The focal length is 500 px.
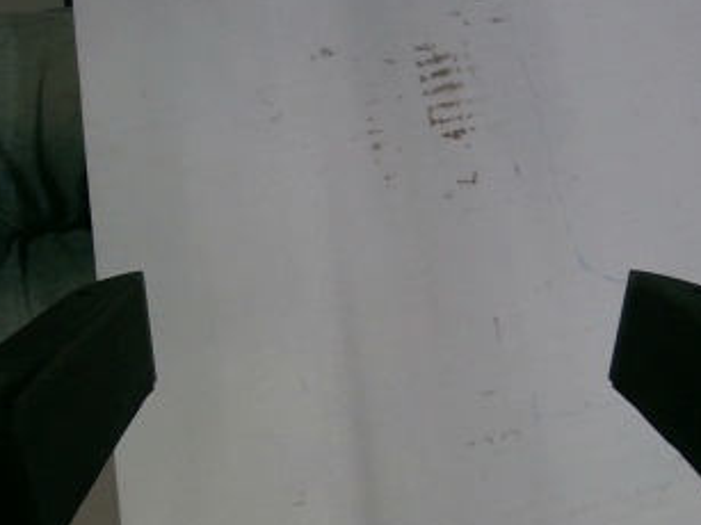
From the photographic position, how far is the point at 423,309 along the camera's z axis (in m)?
0.315

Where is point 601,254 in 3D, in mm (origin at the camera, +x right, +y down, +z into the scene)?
(167, -5, 333)

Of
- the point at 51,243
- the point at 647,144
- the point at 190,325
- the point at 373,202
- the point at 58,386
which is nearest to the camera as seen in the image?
the point at 58,386

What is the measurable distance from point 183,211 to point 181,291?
51 millimetres

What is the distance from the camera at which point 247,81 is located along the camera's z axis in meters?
0.331

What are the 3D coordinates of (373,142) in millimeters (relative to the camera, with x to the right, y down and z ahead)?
(15, -80, 331)

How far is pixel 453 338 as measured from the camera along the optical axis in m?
0.313

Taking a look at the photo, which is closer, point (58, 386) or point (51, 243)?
point (58, 386)

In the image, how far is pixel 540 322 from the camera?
1.053 feet

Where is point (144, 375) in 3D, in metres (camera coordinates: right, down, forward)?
(-0.038, 0.021, 0.090)

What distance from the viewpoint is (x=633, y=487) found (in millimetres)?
309

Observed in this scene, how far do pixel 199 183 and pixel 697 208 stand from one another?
337 millimetres

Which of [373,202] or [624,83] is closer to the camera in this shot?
[373,202]

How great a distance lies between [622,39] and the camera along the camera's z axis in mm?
364

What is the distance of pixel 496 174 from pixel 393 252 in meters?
0.089

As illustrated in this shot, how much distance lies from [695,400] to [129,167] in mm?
315

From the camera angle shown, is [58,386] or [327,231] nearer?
[58,386]

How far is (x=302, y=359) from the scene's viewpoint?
302 millimetres

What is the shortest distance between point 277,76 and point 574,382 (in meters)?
0.278

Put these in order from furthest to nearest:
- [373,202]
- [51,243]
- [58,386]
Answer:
1. [51,243]
2. [373,202]
3. [58,386]

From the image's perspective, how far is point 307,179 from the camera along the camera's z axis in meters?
0.322

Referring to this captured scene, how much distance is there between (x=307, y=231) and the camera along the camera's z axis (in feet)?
1.038

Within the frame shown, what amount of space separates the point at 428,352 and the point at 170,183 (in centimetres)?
19.5
